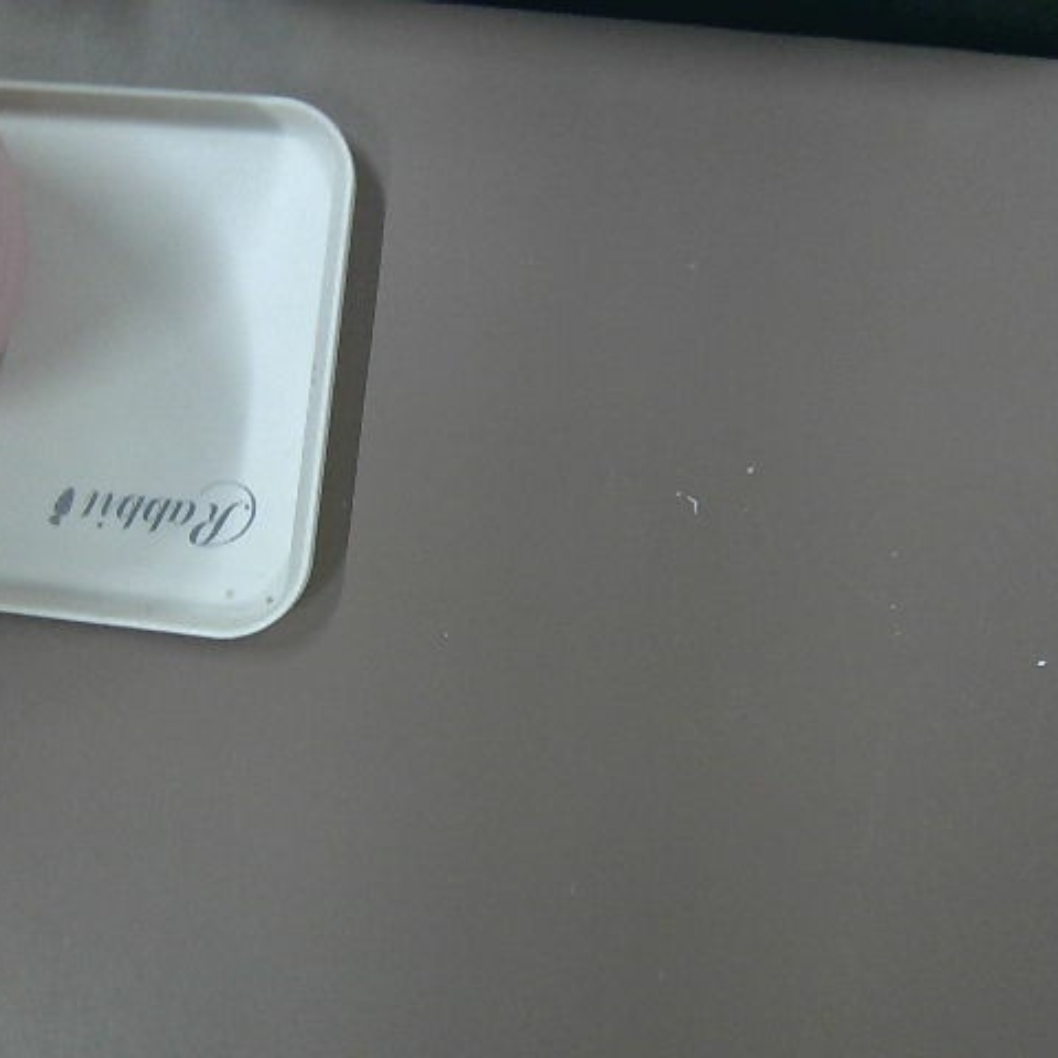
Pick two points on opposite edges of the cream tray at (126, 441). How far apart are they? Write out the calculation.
Physical size ~ 22.0 cm
Edge pixels: (84, 623), (149, 91)
Apparent size = sqrt((149 - 84)**2 + (623 - 91)**2) = 536 px
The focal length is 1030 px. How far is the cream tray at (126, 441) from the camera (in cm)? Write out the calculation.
Distance = focal length * physical size / apparent size = 1030 * 22.0 / 536 = 42.3 cm
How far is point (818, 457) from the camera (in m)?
0.399
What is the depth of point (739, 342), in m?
0.404
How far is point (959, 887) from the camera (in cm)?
38.8
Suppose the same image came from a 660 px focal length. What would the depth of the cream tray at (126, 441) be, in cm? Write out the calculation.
Distance = focal length * physical size / apparent size = 660 * 22.0 / 536 = 27.1 cm
